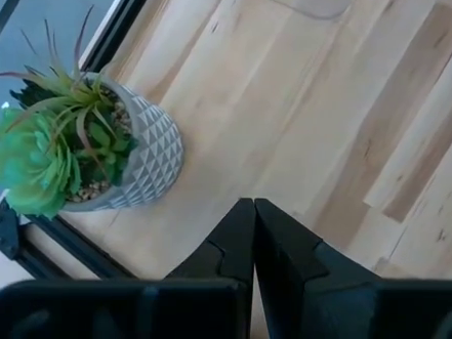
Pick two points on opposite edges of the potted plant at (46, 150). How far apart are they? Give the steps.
Real size ~ 13.7 cm
Edges: (1, 185), (128, 90)
Apparent size = sqrt((128 - 1)**2 + (185 - 90)**2) = 159 px
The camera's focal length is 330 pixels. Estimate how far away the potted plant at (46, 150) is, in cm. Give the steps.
Distance = focal length * real size / apparent size = 330 * 13.7 / 159 = 28.4 cm
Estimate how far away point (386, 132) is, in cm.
36.0
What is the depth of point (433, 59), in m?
0.36
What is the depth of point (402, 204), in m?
0.35
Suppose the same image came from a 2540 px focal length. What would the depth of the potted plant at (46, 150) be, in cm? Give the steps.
Distance = focal length * real size / apparent size = 2540 * 13.7 / 159 = 218.9 cm
